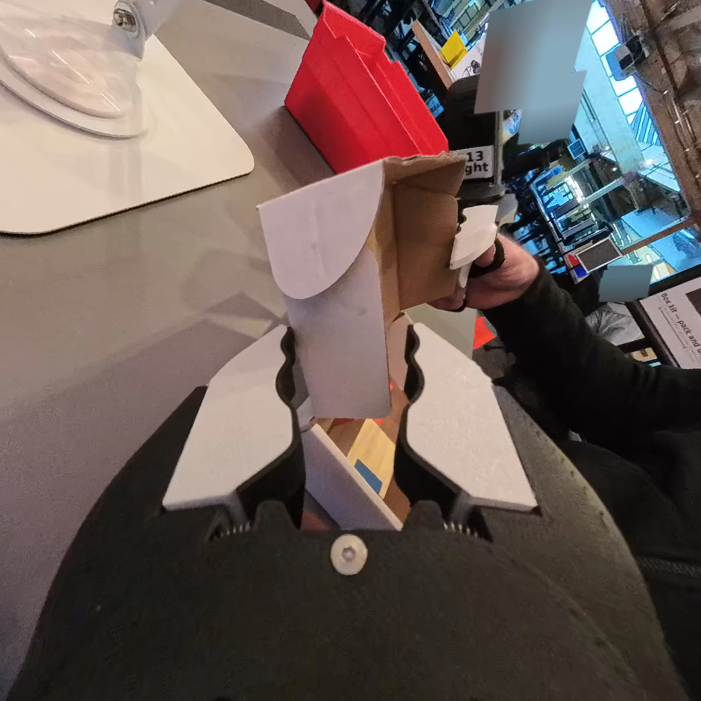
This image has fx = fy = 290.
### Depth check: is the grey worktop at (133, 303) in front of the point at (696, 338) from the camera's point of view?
yep

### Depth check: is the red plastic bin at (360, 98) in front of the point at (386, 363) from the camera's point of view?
nope

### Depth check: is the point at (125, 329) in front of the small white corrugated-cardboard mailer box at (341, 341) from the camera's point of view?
nope

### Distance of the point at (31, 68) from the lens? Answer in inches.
6.6 in

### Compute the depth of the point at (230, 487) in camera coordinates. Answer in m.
0.063 m

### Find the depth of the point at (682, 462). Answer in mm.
271 mm

